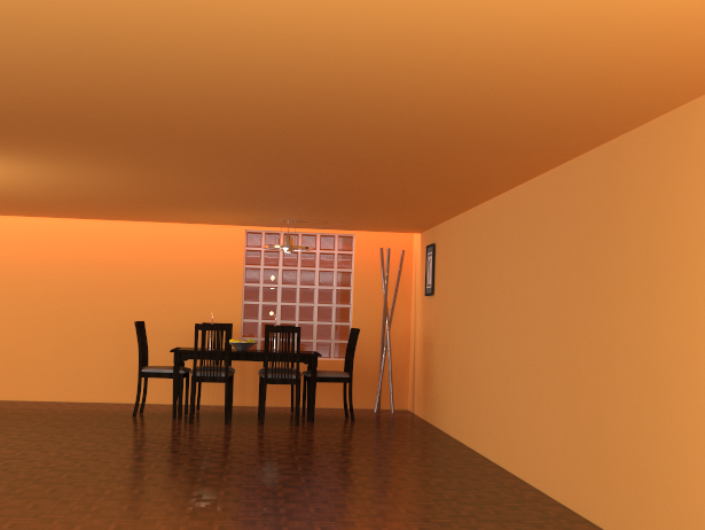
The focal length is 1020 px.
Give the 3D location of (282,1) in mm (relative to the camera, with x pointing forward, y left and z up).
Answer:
(2698, 185, 698)

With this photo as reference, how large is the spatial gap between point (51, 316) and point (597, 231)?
6.52m

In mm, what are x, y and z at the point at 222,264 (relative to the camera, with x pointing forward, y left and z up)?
(9936, 1262, 6)

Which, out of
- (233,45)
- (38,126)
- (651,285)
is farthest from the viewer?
(38,126)

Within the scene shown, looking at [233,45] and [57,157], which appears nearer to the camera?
[233,45]

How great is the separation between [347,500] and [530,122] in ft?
6.68

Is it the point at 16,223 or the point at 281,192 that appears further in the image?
the point at 16,223

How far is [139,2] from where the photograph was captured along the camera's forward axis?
9.04ft

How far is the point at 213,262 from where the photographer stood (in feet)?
32.6

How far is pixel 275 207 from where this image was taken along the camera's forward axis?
7789mm

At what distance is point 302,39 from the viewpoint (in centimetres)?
306

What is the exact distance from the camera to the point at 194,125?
178 inches

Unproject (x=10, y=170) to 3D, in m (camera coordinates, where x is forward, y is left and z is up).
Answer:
(6.23, 2.08, 0.58)

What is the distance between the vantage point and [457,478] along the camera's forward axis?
5.73 metres

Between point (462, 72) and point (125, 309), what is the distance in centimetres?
700

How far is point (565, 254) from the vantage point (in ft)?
16.8

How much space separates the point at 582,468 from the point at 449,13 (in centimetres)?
269

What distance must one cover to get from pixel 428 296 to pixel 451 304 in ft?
3.58

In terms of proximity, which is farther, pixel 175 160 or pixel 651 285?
pixel 175 160

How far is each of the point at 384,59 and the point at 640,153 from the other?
4.69 feet

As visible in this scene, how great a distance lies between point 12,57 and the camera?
342 centimetres

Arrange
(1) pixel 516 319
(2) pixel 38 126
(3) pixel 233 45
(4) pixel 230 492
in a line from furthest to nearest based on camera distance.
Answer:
1. (1) pixel 516 319
2. (4) pixel 230 492
3. (2) pixel 38 126
4. (3) pixel 233 45

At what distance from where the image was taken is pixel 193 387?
8.26m
